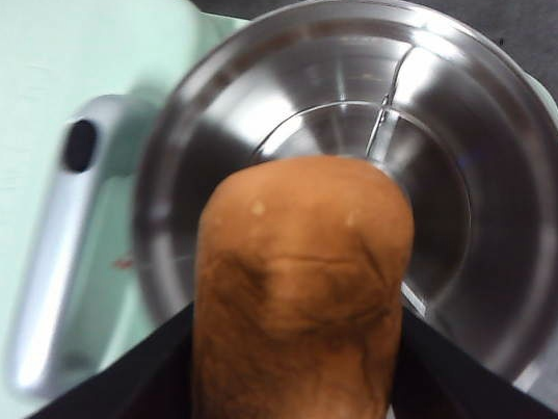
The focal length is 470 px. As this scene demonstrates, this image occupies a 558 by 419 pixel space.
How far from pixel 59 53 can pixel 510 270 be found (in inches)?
9.10

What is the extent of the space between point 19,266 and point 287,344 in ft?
0.678

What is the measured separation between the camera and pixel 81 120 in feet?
0.654

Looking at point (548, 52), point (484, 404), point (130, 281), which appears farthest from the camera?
point (548, 52)

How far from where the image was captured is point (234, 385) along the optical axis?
0.091 metres

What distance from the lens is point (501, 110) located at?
155mm

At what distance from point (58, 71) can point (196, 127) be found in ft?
0.381

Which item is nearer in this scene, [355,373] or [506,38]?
[355,373]

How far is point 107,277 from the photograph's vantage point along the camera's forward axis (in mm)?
229

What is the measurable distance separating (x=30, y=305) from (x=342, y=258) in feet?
0.551

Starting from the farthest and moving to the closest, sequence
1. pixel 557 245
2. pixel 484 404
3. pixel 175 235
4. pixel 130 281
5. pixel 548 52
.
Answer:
1. pixel 548 52
2. pixel 130 281
3. pixel 175 235
4. pixel 557 245
5. pixel 484 404

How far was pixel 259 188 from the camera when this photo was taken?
9.4 cm

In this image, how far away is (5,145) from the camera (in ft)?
0.812

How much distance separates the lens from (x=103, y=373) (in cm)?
8.6

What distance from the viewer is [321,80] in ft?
0.565

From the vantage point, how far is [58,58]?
9.49 inches

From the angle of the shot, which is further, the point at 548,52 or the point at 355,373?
the point at 548,52

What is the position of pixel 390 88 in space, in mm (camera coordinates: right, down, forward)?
(41, -44, 171)

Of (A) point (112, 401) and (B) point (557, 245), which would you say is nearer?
(A) point (112, 401)

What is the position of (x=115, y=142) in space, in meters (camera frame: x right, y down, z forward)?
(-0.068, -0.028, 0.198)

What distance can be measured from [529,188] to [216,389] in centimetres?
12.7

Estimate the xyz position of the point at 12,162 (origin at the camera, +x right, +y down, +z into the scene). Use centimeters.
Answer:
(-13.7, -2.4, 24.6)

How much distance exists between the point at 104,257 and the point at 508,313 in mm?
175
